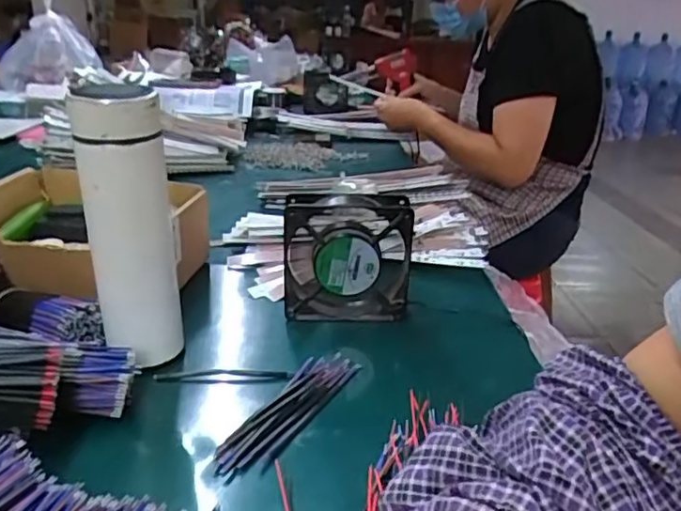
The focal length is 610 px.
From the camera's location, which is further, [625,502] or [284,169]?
[284,169]

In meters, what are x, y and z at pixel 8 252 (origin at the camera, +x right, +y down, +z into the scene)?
(-0.299, -0.003, 0.558)

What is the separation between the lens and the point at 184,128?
1072 mm

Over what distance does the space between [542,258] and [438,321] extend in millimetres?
719

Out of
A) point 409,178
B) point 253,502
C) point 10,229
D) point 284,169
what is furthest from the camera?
point 284,169

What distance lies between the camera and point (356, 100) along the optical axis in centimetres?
165.6

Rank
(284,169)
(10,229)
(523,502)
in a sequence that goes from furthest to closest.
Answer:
(284,169)
(10,229)
(523,502)

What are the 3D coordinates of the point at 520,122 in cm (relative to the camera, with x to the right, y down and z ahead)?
(32.3, -23.8, 108.8)

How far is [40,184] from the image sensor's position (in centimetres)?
69.8

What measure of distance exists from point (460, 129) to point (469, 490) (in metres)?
0.98

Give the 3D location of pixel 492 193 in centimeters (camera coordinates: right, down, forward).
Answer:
(29.3, -11.9, 117.2)

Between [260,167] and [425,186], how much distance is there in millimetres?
337

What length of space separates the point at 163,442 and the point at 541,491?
10.60 inches

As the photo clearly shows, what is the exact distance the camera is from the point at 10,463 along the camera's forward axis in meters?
0.35

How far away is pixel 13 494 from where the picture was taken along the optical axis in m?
0.34

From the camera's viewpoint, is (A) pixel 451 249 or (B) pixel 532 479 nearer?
(B) pixel 532 479

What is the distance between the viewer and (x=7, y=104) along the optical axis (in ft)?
4.97

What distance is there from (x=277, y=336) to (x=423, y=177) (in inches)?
16.72

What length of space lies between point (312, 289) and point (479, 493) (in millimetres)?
363

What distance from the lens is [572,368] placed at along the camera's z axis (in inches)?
14.21

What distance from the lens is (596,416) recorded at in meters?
0.32

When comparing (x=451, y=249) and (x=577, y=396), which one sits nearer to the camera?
(x=577, y=396)

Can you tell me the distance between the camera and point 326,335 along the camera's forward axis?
0.59 m
